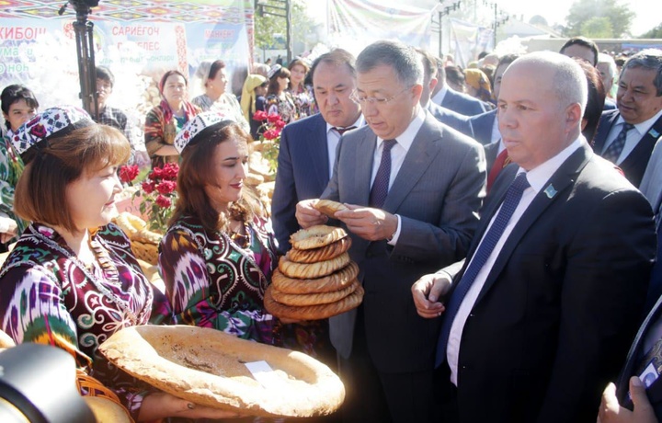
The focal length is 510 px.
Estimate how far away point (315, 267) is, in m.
2.139
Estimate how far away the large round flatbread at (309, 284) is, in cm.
212.3
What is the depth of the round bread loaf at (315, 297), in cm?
211.1
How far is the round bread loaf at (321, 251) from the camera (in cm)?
216.6
